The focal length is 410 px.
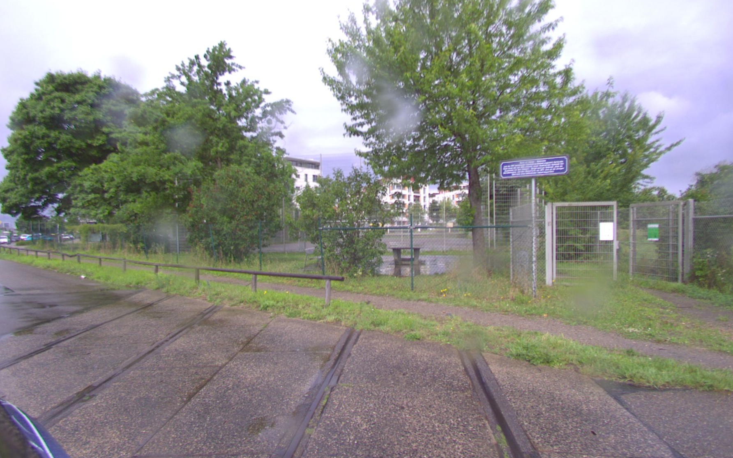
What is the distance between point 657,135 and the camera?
23.2 metres

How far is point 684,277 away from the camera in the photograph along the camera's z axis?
9.90 m

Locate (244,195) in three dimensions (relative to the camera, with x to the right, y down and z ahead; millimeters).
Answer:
(-4773, -1282, 15948)

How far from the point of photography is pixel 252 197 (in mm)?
16548

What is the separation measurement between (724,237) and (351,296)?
9.08 metres

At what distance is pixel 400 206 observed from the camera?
12287 millimetres

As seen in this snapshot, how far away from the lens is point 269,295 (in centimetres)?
1038

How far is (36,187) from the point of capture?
99.1 feet

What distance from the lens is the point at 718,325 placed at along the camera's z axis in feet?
21.1

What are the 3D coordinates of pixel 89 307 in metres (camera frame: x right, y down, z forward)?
(-5.98, 1.64, 8.76)

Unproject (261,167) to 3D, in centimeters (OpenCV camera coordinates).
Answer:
(-535, -303, 2073)

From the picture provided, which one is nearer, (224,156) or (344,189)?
(344,189)

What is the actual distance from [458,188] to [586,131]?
408 cm

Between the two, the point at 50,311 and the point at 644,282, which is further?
the point at 644,282

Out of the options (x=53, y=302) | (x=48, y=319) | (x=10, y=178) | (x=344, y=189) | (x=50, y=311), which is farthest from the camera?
(x=10, y=178)

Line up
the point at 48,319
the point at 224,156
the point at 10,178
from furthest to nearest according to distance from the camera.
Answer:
the point at 10,178 → the point at 224,156 → the point at 48,319

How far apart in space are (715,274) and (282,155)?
18531 mm

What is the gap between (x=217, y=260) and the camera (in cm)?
1616

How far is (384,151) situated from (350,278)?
4184 millimetres

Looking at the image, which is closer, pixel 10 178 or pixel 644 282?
pixel 644 282

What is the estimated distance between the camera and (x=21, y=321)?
7.43m

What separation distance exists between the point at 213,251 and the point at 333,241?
5.79 meters

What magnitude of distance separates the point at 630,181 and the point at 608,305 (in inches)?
384
